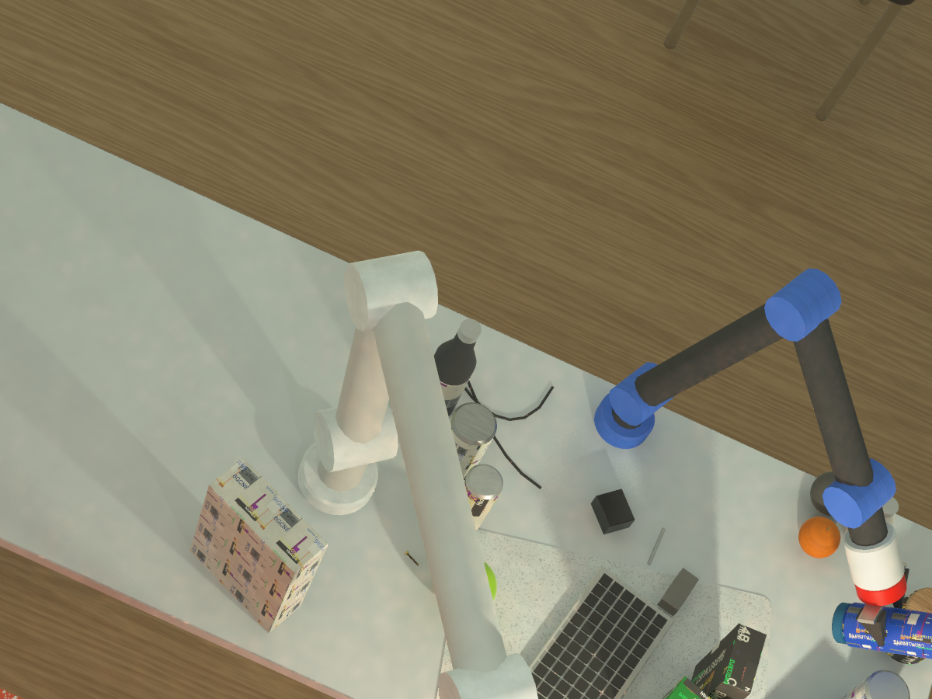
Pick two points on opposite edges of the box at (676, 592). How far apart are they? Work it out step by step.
Real size ≈ 6.6 cm
Opposite edges: (665, 610), (690, 573)
Apparent size = sqrt((690 - 665)^2 + (610 - 573)^2) = 45 px
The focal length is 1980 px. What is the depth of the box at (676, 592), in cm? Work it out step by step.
Distance = focal length * real size / apparent size = 1980 * 6.6 / 45 = 290.4 cm
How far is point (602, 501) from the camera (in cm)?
285.2
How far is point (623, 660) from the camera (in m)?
2.762
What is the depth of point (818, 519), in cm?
289.8
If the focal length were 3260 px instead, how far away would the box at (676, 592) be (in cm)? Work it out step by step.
Distance = focal length * real size / apparent size = 3260 * 6.6 / 45 = 478.1 cm
